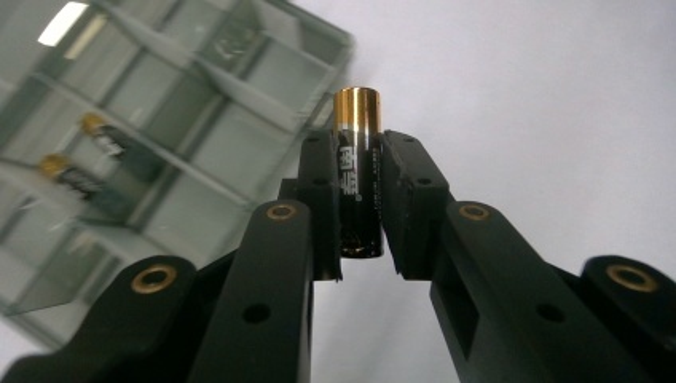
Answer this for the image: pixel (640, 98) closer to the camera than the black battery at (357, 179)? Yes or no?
no
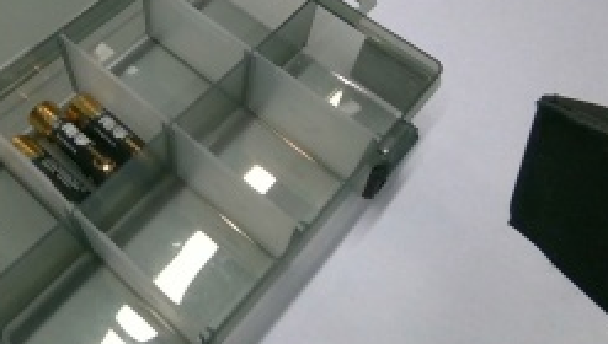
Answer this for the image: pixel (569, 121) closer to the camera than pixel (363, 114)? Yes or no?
yes
